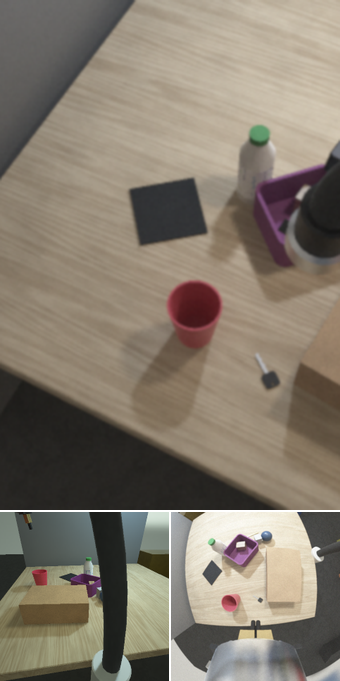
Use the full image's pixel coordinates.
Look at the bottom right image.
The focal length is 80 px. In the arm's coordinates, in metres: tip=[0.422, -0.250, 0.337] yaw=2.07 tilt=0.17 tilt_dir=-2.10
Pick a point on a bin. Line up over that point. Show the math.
Bin: at (242, 553)
Where the gripper would land: (260, 592)
Gap right in the picture ≈ -0.095 m
Gap up in the picture ≈ 0.199 m
Picture right, in the arm's axes = (cos(yaw), sin(yaw)) = (cos(2.07), sin(2.07)) = (-0.479, 0.878)
Picture up, in the arm's axes = (-sin(yaw), cos(yaw)) = (-0.878, -0.479)
Move = gap right × picture right + gap up × picture up = -0.095 × (-0.479, 0.878) + 0.199 × (-0.878, -0.479) = (-0.129, -0.179) m
New position = tip + move = (0.422, -0.250) + (-0.129, -0.179) = (0.293, -0.429) m
Length of the move = √((-0.129)² + (-0.179)²) = 0.221 m
Already lined up (within 0.02 m)? 0.221 ≥ 0.02, so no
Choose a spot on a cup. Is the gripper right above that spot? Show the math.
Cup: at (230, 602)
Where the gripper would land: (260, 592)
Gap right in the picture ≈ -0.151 m
Gap up in the picture ≈ -0.049 m
Picture right, in the arm's axes = (cos(yaw), sin(yaw)) = (cos(2.07), sin(2.07)) = (-0.479, 0.878)
Picture up, in the arm's axes = (-sin(yaw), cos(yaw)) = (-0.878, -0.479)
Move = gap right × picture right + gap up × picture up = -0.151 × (-0.479, 0.878) + (-0.049) × (-0.878, -0.479) = (0.115, -0.109) m
New position = tip + move = (0.422, -0.250) + (0.115, -0.109) = (0.537, -0.359) m
Length of the move = √(0.115² + (-0.109)²) = 0.158 m
Lined up (within 0.02 m)? 0.158 ≥ 0.02, so no
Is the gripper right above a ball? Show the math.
Ball: at (266, 536)
Where the gripper would land: (260, 592)
Gap right in the picture ≈ 0.028 m
Gap up in the picture ≈ 0.271 m
Picture right, in the arm's axes = (cos(yaw), sin(yaw)) = (cos(2.07), sin(2.07)) = (-0.479, 0.878)
Picture up, in the arm's axes = (-sin(yaw), cos(yaw)) = (-0.878, -0.479)
Move = gap right × picture right + gap up × picture up = 0.028 × (-0.479, 0.878) + 0.271 × (-0.878, -0.479) = (-0.251, -0.105) m
New position = tip + move = (0.422, -0.250) + (-0.251, -0.105) = (0.171, -0.355) m
Length of the move = √((-0.251)² + (-0.105)²) = 0.272 m
Lined up (within 0.02 m)? 0.272 ≥ 0.02, so no
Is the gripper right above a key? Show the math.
Key: at (259, 599)
Where the gripper would land: (260, 592)
Gap right in the picture ≈ -0.006 m
Gap up in the picture ≈ -0.034 m
Picture right, in the arm's axes = (cos(yaw), sin(yaw)) = (cos(2.07), sin(2.07)) = (-0.479, 0.878)
Picture up, in the arm's axes = (-sin(yaw), cos(yaw)) = (-0.878, -0.479)
Move = gap right × picture right + gap up × picture up = -0.006 × (-0.479, 0.878) + (-0.034) × (-0.878, -0.479) = (0.033, 0.011) m
New position = tip + move = (0.422, -0.250) + (0.033, 0.011) = (0.455, -0.239) m
Length of the move = √(0.033² + 0.011²) = 0.035 m
Lined up (within 0.02 m)? 0.035 ≥ 0.02, so no
